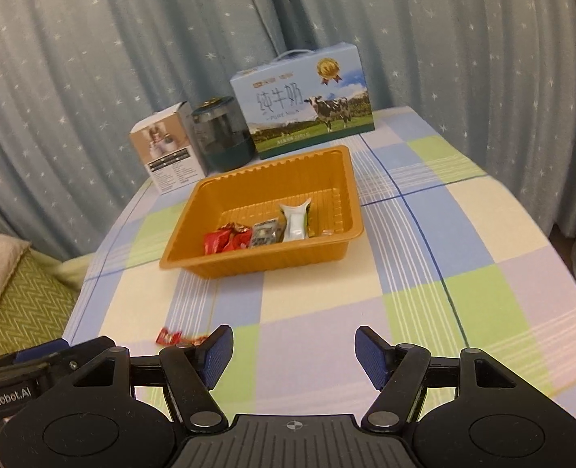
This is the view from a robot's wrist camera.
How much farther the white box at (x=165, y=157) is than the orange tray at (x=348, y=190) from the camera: 29.1cm.
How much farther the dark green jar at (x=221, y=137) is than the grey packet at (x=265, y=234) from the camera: 22.1cm.
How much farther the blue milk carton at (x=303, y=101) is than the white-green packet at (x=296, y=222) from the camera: 19.6cm.
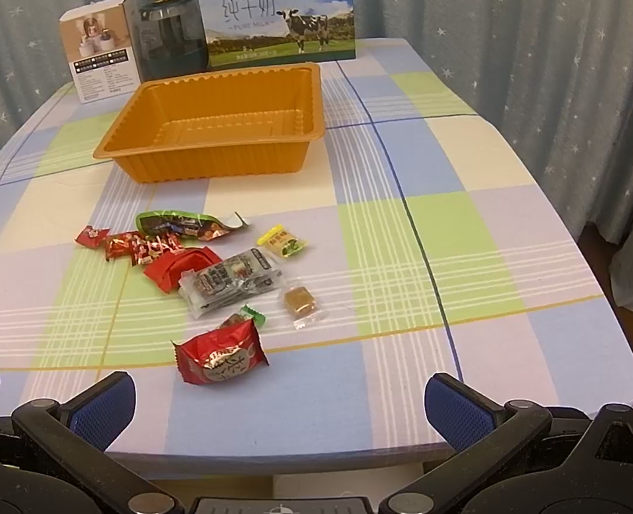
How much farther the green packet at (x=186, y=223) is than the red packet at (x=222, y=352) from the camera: 13.0cm.
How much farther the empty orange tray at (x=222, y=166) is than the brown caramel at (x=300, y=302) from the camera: 14.0cm.
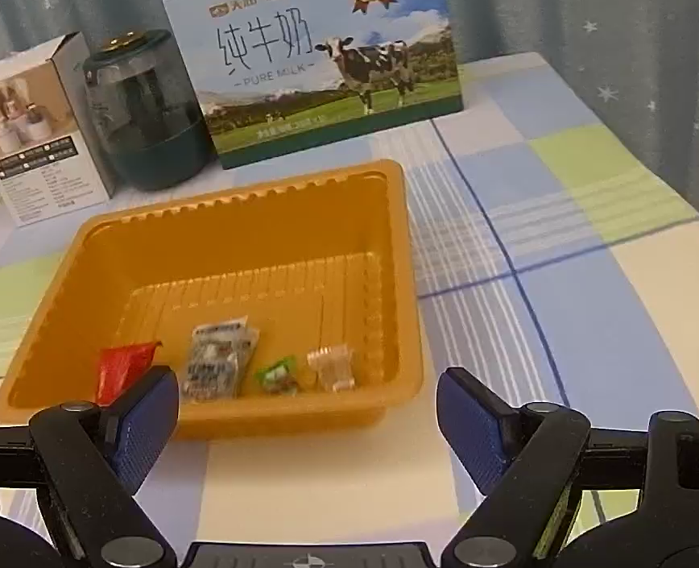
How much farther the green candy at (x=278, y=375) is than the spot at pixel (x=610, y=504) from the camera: 12.3cm.
